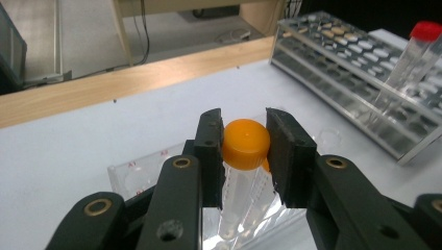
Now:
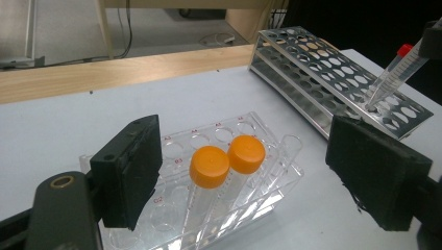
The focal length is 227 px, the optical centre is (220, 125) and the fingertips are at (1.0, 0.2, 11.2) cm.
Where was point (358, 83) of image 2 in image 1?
[394, 66]
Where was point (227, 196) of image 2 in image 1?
[262, 201]
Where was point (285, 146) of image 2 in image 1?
[321, 143]
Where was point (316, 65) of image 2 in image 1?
[343, 50]
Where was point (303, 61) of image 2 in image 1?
[329, 49]
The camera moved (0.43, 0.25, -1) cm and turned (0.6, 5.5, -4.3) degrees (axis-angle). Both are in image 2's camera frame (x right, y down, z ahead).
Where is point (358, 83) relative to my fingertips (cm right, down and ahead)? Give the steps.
Same point in image 1: (394, 66)
Lens distortion: small
Without the rotation = (394, 66) rotated by (-0.6, -5.5, 4.3) degrees = (365, 84)
Parallax in x = 365 - 358 = 7 px, too small to triangulate
Depth by eye ≈ 30.3 cm
Right of the camera = (x - centre x) · depth / focal length = (358 - 220) · 30.3 / 227 = 18.4 cm
Down from the camera = (y - centre y) · depth / focal length = (83 - 125) · 30.3 / 227 = -5.6 cm
From the fingertips = (right, down, depth) - fingertips = (18.4, -5.6, 30.3) - (1.0, 0.2, 11.2) = (17.4, -5.8, 19.1) cm
Between the fingers? no
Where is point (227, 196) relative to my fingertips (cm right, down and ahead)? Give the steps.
Same point in image 1: (262, 201)
Lens distortion: small
Without the rotation = (262, 201) rotated by (-0.6, -5.5, 4.3) degrees = (234, 205)
Parallax in y = 205 - 196 = 9 px, too small to triangulate
Depth by eye ≈ 15.8 cm
Right of the camera = (x - centre x) · depth / focal length = (227 - 220) · 15.8 / 227 = 0.5 cm
Down from the camera = (y - centre y) · depth / focal length = (196 - 125) · 15.8 / 227 = 4.9 cm
From the fingertips = (right, down, depth) - fingertips = (0.5, 4.9, 15.8) - (1.0, 0.2, 11.2) = (-0.5, 4.7, 4.6) cm
Between the fingers? no
